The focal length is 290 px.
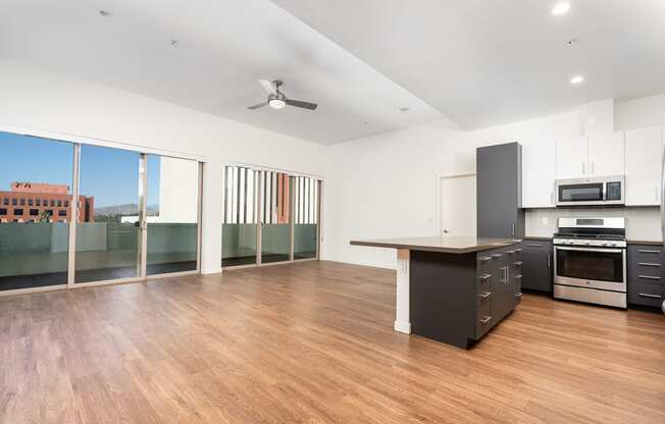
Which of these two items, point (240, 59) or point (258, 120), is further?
point (258, 120)

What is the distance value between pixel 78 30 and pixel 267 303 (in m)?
3.78

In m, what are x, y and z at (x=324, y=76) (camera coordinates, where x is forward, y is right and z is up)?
(4.13, -0.11, 1.89)

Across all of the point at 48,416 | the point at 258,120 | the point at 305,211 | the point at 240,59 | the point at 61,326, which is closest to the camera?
the point at 48,416

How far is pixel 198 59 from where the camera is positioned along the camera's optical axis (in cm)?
378

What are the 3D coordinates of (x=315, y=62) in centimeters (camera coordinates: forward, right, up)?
(375, -21, 190)

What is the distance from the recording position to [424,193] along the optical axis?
610 cm

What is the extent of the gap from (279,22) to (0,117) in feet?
13.0

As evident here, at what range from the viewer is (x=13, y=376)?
1977 millimetres

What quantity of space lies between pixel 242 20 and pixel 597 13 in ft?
10.4

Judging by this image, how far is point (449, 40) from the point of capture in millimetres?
2820

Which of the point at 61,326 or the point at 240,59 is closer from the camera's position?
the point at 61,326

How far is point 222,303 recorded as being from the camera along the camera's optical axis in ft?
12.3

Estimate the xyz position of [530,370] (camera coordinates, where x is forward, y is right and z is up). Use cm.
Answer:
(214, 144, -115)

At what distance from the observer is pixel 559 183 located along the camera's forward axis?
434 cm

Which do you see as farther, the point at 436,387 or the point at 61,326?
the point at 61,326

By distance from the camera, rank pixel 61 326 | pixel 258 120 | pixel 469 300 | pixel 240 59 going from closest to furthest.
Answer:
1. pixel 469 300
2. pixel 61 326
3. pixel 240 59
4. pixel 258 120

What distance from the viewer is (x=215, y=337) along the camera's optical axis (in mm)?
2662

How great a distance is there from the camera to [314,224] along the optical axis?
813 centimetres

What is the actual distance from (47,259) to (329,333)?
456cm

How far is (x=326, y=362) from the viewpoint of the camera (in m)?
2.23

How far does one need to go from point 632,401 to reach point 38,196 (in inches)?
264

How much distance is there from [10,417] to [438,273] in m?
2.91
